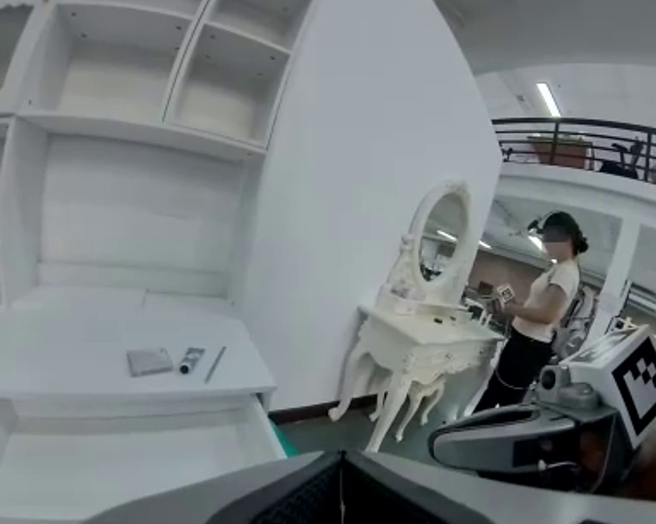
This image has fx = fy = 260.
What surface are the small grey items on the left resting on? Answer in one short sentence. They are resting on a white desktop.
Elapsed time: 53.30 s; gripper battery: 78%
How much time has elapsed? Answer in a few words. 53.30 seconds
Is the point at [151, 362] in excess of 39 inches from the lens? No
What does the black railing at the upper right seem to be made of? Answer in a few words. Black-painted metal
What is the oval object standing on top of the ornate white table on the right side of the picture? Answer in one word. Mirror
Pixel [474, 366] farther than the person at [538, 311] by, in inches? 8.6 inches
